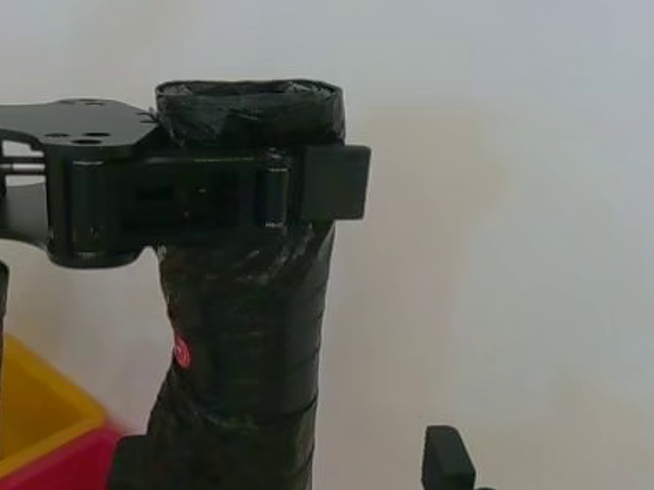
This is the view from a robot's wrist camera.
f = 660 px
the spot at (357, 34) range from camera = 290 millimetres.
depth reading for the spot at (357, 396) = 325 millimetres.
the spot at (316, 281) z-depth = 174 millimetres.
